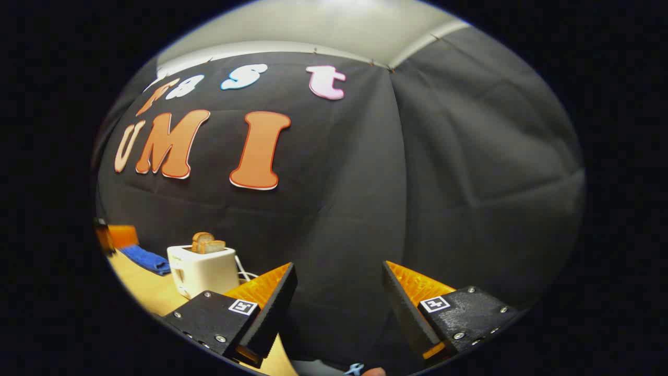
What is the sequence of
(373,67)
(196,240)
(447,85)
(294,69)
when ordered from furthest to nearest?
(373,67) → (294,69) → (447,85) → (196,240)

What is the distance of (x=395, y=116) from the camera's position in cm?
58.3

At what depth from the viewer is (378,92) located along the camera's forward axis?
24.88 inches

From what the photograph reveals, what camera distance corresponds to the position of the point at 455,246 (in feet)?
1.39

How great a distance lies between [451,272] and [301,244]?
0.53m

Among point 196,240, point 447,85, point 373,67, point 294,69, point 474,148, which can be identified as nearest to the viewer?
point 196,240

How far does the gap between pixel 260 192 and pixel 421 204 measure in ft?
1.74

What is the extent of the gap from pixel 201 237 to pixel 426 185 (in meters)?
0.76

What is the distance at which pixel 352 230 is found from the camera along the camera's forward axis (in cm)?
52.5

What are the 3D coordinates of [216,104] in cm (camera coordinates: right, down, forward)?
(-50.0, -42.0, 47.3)

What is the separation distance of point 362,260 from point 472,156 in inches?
21.76

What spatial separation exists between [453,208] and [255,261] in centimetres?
67.8

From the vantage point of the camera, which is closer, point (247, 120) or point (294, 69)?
point (247, 120)

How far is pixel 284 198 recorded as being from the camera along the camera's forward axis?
512mm

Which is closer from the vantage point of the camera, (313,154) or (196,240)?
(196,240)

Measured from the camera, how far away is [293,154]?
21.26 inches

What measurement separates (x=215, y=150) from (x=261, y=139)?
0.18 meters

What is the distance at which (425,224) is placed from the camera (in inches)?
19.31

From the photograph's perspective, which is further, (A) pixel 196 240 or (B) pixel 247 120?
(B) pixel 247 120

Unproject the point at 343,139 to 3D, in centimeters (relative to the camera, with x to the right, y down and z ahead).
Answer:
(2.8, -22.4, 60.0)

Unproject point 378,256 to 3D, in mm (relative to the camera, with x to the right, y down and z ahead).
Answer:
(139, 238, 501)

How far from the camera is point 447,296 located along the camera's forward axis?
63 millimetres

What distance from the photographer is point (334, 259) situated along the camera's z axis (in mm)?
498
